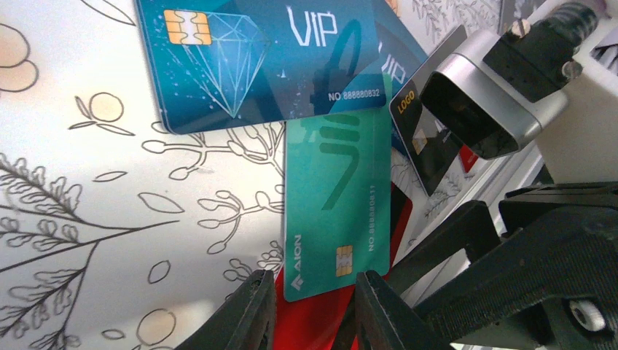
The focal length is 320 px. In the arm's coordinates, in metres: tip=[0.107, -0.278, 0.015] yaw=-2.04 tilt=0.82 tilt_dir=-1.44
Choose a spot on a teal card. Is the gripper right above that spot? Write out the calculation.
Teal card: at (335, 211)
Where the gripper would land: (293, 278)
Offset right in the image ≈ 0.019 m
Offset up in the image ≈ 0.020 m
Image right, in the arm's axes = (cos(yaw), sin(yaw)) = (cos(-2.04), sin(-2.04)) = (-0.452, -0.892)
Image up, in the arm's axes = (-sin(yaw), cos(yaw)) = (0.892, -0.452)
Move = offset right × image right + offset up × image up = 0.019 × (-0.452, -0.892) + 0.020 × (0.892, -0.452) = (0.009, -0.026) m
Goal = tip + move = (0.107, -0.278) + (0.009, -0.026) = (0.116, -0.304) m
Distance to move = √(0.009² + (-0.026)²) = 0.028 m
Lined up (within 0.02 m)? 0.028 ≥ 0.02, so no
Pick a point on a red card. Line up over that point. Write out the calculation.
Red card: at (321, 321)
Where the gripper would land: (293, 278)
Offset right in the image ≈ 0.011 m
Offset up in the image ≈ -0.018 m
Image right, in the arm's axes = (cos(yaw), sin(yaw)) = (cos(-2.04), sin(-2.04)) = (-0.452, -0.892)
Image up, in the arm's axes = (-sin(yaw), cos(yaw)) = (0.892, -0.452)
Move = offset right × image right + offset up × image up = 0.011 × (-0.452, -0.892) + (-0.018) × (0.892, -0.452) = (-0.021, -0.002) m
Goal = tip + move = (0.107, -0.278) + (-0.021, -0.002) = (0.086, -0.280) m
Distance to move = √((-0.021)² + (-0.002)²) = 0.021 m
Lined up before the move (within 0.02 m)? 0.021 ≥ 0.02, so no
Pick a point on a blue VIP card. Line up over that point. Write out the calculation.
Blue VIP card: at (270, 58)
Where the gripper would land: (293, 278)
Offset right in the image ≈ -0.009 m
Offset up in the image ≈ 0.069 m
Image right, in the arm's axes = (cos(yaw), sin(yaw)) = (cos(-2.04), sin(-2.04)) = (-0.452, -0.892)
Image up, in the arm's axes = (-sin(yaw), cos(yaw)) = (0.892, -0.452)
Move = offset right × image right + offset up × image up = -0.009 × (-0.452, -0.892) + 0.069 × (0.892, -0.452) = (0.066, -0.023) m
Goal = tip + move = (0.107, -0.278) + (0.066, -0.023) = (0.173, -0.301) m
Distance to move = √(0.066² + (-0.023)²) = 0.070 m
Lined up before the move (within 0.02 m)? 0.070 ≥ 0.02, so no
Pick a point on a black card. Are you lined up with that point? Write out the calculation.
Black card: at (430, 138)
Where the gripper would land: (293, 278)
Offset right in the image ≈ 0.082 m
Offset up in the image ≈ 0.050 m
Image right, in the arm's axes = (cos(yaw), sin(yaw)) = (cos(-2.04), sin(-2.04)) = (-0.452, -0.892)
Image up, in the arm's axes = (-sin(yaw), cos(yaw)) = (0.892, -0.452)
Move = offset right × image right + offset up × image up = 0.082 × (-0.452, -0.892) + 0.050 × (0.892, -0.452) = (0.008, -0.096) m
Goal = tip + move = (0.107, -0.278) + (0.008, -0.096) = (0.115, -0.374) m
Distance to move = √(0.008² + (-0.096)²) = 0.096 m
Lined up (within 0.02 m)? 0.096 ≥ 0.02, so no
